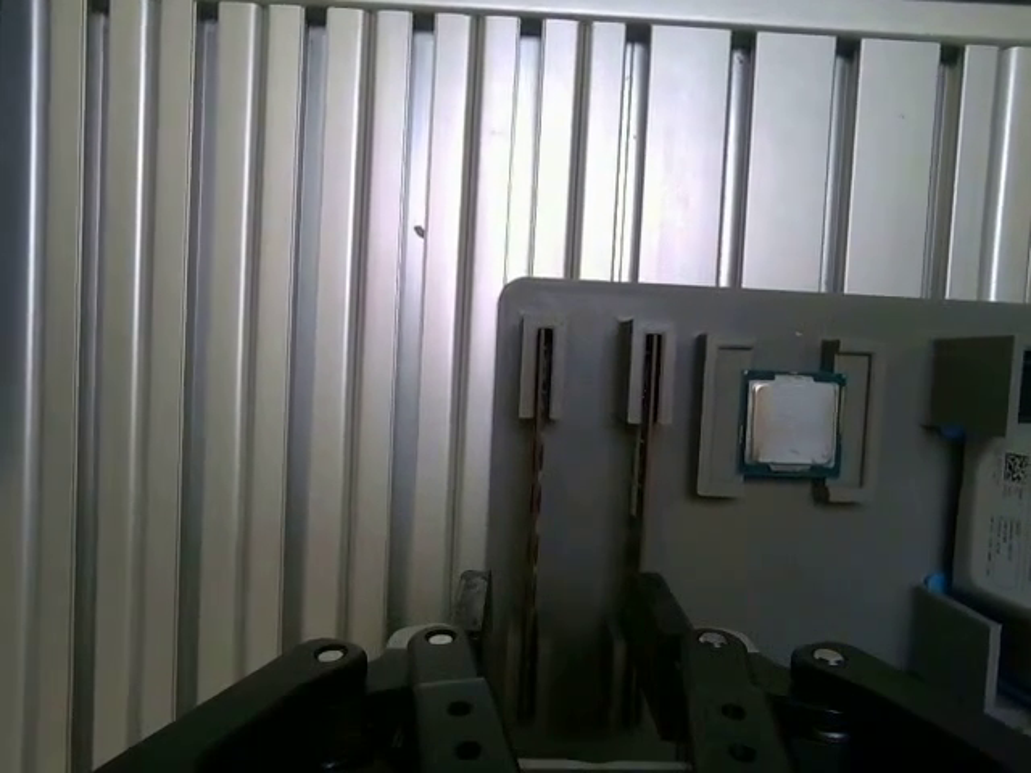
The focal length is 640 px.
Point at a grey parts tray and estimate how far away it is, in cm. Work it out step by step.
Location: (793, 562)
Edge pixels: (492, 499), (951, 523)
Size in the image = √((951 − 492)² + (523 − 499)²) = 460 px
Real size ≈ 17.1 cm
Distance from the camera = focal length × real size / size in the image = 640 × 17.1 / 460 = 23.8 cm
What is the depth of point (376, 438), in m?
0.239
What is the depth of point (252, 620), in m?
0.242
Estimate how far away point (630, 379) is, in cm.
21.1
